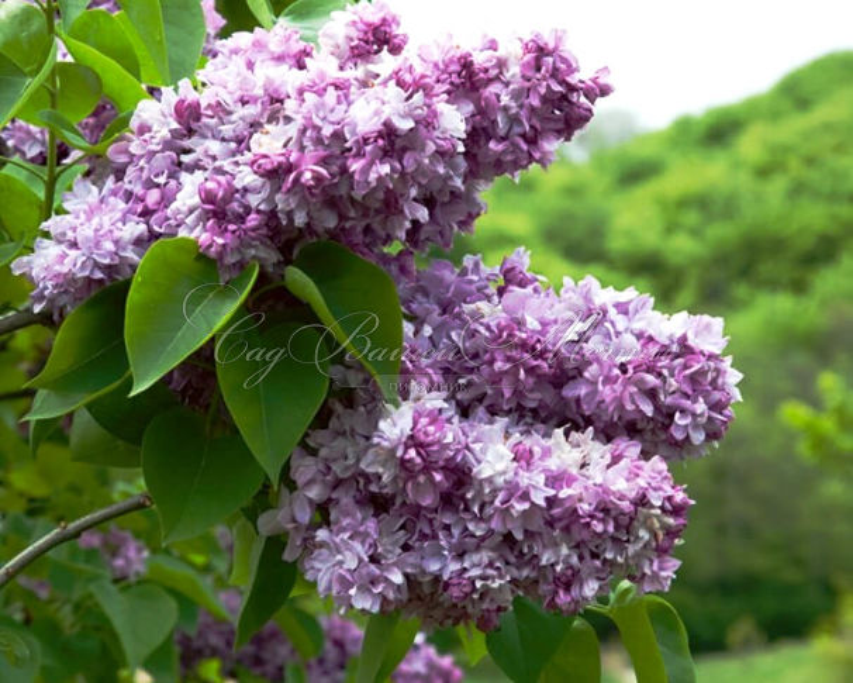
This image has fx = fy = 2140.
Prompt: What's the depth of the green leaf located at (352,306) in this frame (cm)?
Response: 82.3 cm

